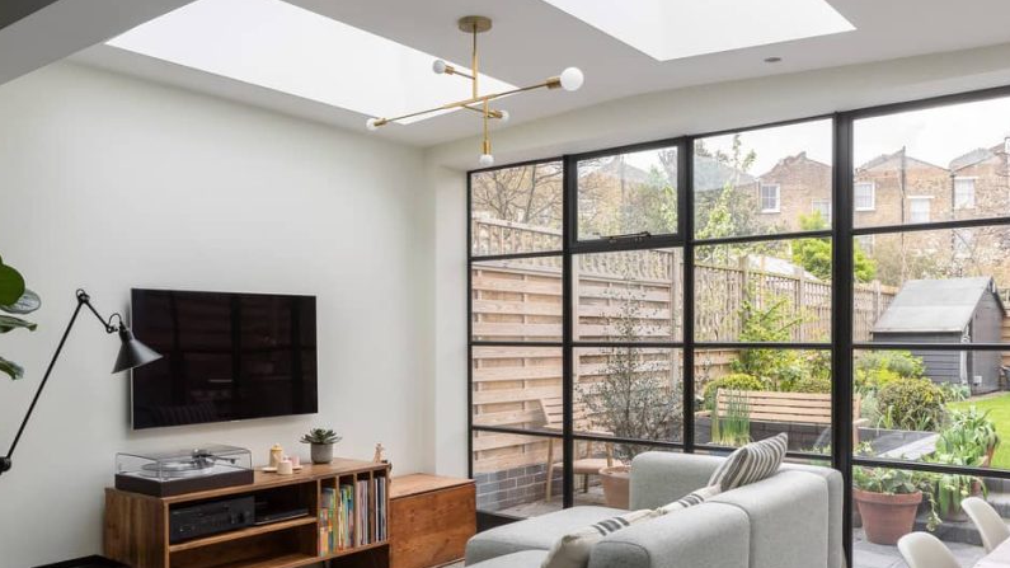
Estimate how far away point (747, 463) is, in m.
3.70
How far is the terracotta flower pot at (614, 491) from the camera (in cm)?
518.2
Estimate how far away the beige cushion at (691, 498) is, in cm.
335.2
